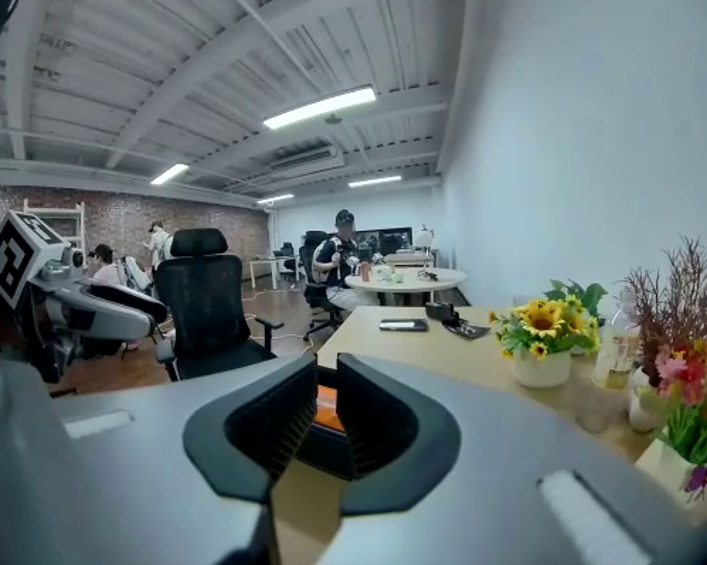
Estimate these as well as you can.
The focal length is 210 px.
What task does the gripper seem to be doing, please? Holding or grasping an orange item
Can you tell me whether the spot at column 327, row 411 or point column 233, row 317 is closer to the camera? spot at column 327, row 411
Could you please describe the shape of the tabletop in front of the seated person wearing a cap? The tabletop is rounded.
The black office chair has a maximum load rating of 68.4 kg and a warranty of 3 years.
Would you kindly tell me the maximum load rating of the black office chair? 68.4 kg
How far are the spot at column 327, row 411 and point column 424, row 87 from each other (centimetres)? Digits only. 339
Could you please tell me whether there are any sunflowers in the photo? Yes, there are.
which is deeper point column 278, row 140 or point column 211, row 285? point column 278, row 140
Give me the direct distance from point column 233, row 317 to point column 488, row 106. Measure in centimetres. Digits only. 262
